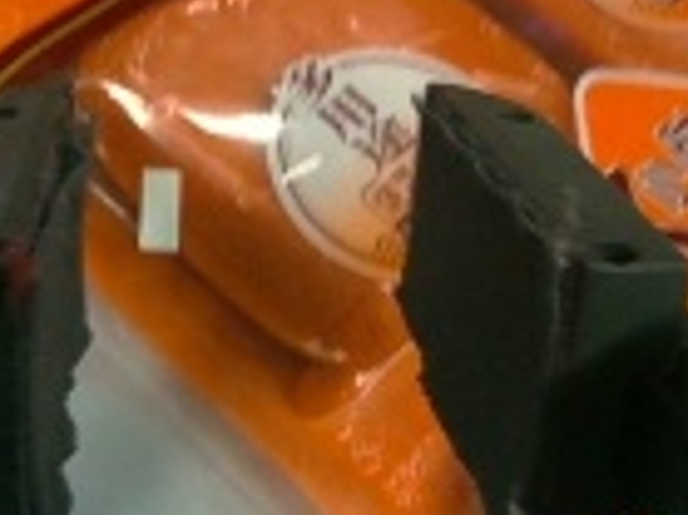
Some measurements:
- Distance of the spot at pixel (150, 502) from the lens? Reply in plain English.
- Around 13.6 centimetres.
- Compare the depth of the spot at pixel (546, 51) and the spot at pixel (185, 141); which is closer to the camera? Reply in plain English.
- The closer one is the spot at pixel (185, 141).
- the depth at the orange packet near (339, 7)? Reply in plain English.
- The camera is 15.4 centimetres from the orange packet near (339, 7).
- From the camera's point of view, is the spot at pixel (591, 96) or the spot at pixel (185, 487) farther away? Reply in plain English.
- The spot at pixel (591, 96) is more distant.
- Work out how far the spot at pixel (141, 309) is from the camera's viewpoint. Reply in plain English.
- Depth: 13.7 centimetres.
